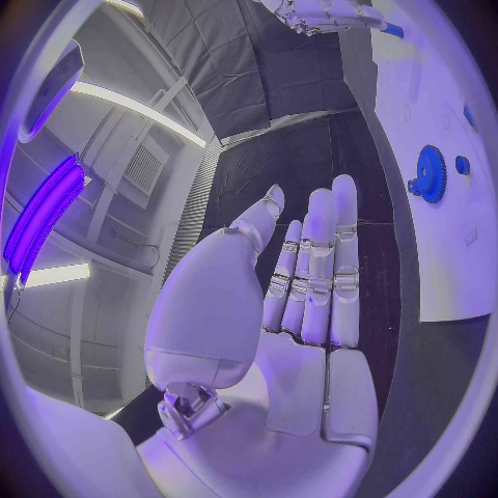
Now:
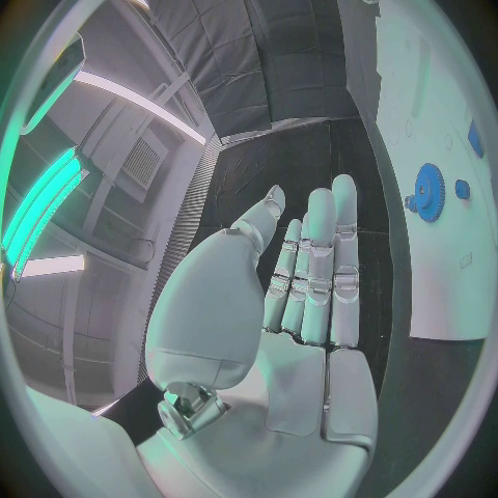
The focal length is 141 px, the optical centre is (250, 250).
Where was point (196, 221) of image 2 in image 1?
[199, 223]
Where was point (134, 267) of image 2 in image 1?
[139, 272]
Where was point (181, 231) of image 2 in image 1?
[184, 235]
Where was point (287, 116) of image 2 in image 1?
[286, 113]
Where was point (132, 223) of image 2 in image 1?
[135, 229]
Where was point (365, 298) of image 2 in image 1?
[372, 290]
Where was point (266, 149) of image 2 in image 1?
[266, 148]
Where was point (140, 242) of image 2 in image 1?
[144, 247]
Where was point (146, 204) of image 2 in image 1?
[149, 210]
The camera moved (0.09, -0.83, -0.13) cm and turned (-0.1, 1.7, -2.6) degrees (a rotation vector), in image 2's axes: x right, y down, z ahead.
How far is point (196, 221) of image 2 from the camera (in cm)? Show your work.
Same point in image 1: (199, 223)
Lens distortion: small
With the camera's turn undone = (199, 223) rotated by (0.1, -1.7, 2.6) degrees = (196, 220)
Shift in y = 220 − 221 = -1 px, too small to triangulate
Depth ≈ 117.9 cm
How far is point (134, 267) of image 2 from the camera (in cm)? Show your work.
Same point in image 1: (139, 272)
Lens distortion: too large to triangulate
Depth ≈ 129.8 cm
